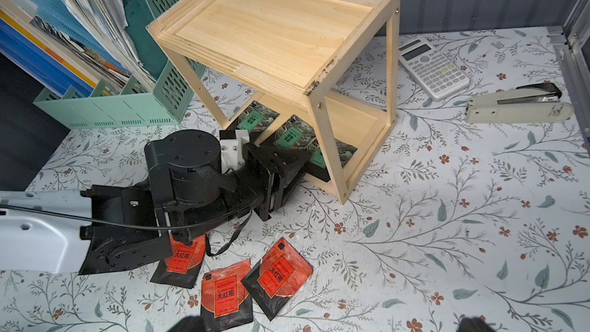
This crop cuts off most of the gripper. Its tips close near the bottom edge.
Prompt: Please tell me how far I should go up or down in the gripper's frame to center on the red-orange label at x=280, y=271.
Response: 8.4 in down

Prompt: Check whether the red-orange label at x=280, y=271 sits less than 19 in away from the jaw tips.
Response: yes

